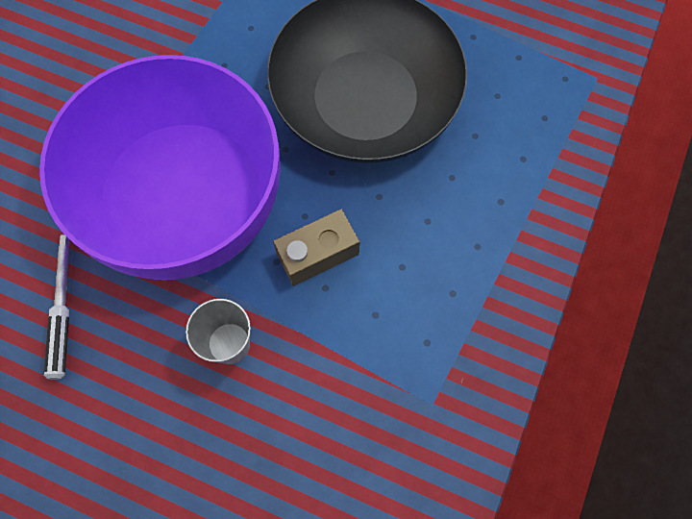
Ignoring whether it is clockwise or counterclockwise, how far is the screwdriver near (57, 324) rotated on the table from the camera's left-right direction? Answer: 87°
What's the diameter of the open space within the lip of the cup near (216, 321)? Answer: 48mm
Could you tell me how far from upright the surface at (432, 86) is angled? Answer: 59°
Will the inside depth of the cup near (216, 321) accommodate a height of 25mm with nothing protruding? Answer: yes
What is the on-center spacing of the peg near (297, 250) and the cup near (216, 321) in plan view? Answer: 94mm
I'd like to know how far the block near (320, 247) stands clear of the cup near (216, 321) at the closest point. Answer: 53mm
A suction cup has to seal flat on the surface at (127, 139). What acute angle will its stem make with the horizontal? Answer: 35°
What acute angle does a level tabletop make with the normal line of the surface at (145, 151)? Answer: 90°
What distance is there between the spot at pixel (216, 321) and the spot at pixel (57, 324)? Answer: 137mm
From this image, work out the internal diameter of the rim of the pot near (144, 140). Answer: 190mm
